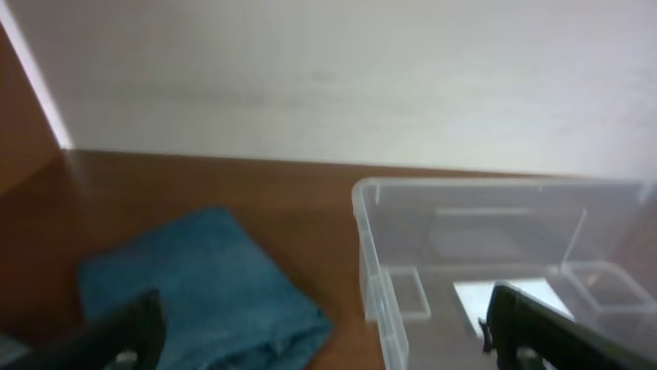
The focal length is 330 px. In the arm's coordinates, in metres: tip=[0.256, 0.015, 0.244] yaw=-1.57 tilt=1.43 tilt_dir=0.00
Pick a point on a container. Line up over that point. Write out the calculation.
Container: pixel (562, 231)
Where the gripper would land: below the image
Error right in the image ≈ 0.301 m
Error up in the image ≈ 0.255 m
Image right, in the arm's axes = (cos(yaw), sin(yaw)) = (cos(-1.57), sin(-1.57)) = (0.001, -1.000)
Image up, in the arm's axes = (-sin(yaw), cos(yaw)) = (1.000, 0.001)
Move = error right × image right + error up × image up = 0.301 × (0.001, -1.000) + 0.255 × (1.000, 0.001) = (0.255, -0.301) m
New position = tip + move = (0.256, 0.015) + (0.255, -0.301) = (0.511, -0.286) m
Length of the move = √(0.255² + (-0.301)²) = 0.394 m
Lined up before the move (within 0.02 m)? 0.394 ≥ 0.02, so no
